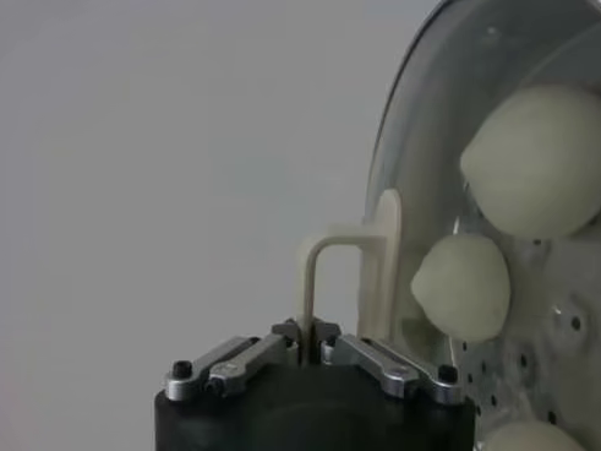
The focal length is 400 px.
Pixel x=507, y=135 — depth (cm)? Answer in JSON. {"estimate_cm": 21.4}
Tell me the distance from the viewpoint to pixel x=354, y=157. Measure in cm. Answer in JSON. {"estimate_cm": 48.1}
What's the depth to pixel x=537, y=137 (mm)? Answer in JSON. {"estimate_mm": 200}
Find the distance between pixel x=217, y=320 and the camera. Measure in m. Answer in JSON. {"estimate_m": 0.500}
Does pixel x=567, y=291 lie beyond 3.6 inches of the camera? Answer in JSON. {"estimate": true}
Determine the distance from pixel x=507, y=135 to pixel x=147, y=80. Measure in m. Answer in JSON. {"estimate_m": 0.394}
